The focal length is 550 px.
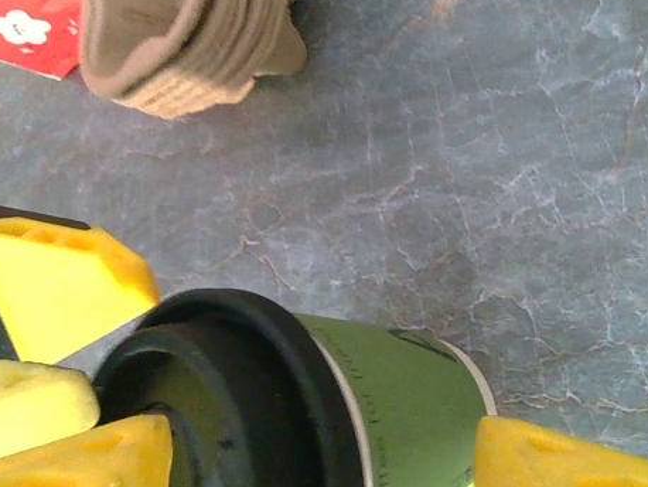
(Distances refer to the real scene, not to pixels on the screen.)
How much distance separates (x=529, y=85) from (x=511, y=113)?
0.012 meters

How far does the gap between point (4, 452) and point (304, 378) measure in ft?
0.216

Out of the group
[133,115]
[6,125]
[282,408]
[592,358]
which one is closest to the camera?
[282,408]

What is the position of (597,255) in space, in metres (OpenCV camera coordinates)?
(0.090, 0.004, 0.181)

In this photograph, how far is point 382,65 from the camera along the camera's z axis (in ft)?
0.807

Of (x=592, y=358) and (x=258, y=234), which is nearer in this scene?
(x=592, y=358)

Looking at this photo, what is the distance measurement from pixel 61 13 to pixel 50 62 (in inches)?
2.43

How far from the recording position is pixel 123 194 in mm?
376

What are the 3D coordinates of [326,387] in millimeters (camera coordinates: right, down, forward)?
(0, 29, 111)

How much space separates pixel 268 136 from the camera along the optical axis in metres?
0.290

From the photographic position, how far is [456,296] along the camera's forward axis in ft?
0.697

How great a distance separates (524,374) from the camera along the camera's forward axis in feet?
0.633

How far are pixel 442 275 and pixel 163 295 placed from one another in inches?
7.32

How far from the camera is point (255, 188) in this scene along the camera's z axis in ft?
0.956

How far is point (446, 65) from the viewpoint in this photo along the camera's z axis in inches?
8.86

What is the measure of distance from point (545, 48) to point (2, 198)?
0.501 meters

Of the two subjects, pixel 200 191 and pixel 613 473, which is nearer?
pixel 613 473

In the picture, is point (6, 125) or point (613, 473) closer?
point (613, 473)

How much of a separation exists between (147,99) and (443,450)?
196mm

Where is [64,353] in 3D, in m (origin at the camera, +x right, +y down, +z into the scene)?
(-0.091, 0.038, 0.193)

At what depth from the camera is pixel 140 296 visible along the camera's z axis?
186 mm

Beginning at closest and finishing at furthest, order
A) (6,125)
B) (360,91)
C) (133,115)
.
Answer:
(360,91) < (133,115) < (6,125)

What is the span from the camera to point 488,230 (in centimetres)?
20.7
